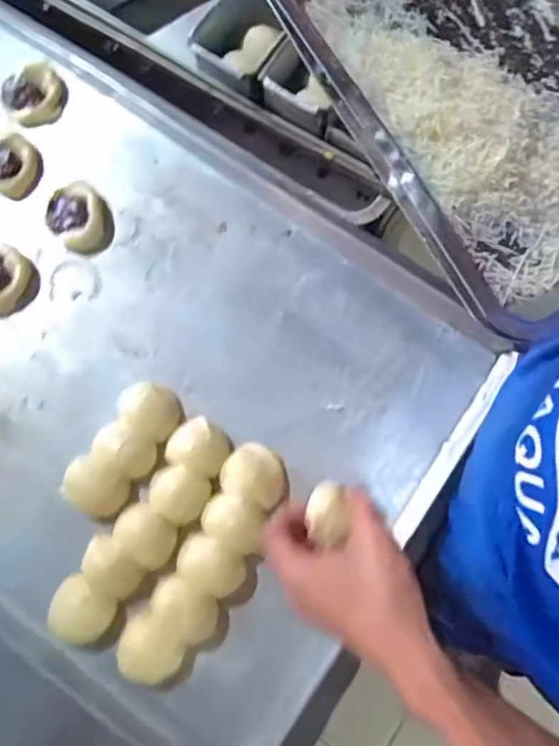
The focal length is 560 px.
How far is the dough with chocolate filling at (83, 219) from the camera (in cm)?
55.4
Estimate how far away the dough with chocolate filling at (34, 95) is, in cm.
58.6
